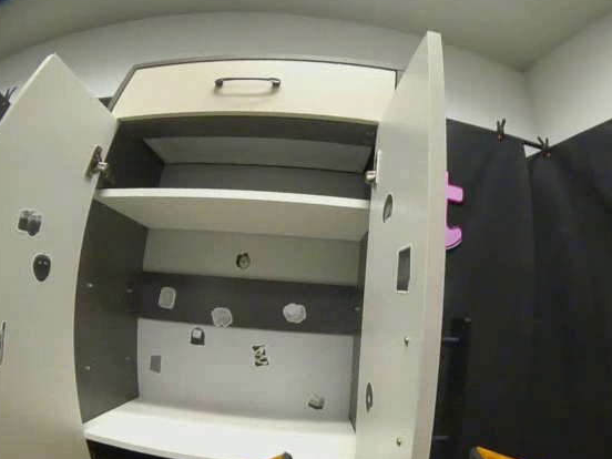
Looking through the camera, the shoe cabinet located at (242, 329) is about 76.2 cm away.
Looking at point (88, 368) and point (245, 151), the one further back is point (245, 151).
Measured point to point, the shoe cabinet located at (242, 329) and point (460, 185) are 74.9 cm apart.
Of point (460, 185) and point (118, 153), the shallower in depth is point (118, 153).
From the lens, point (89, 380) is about 51.2 cm away.
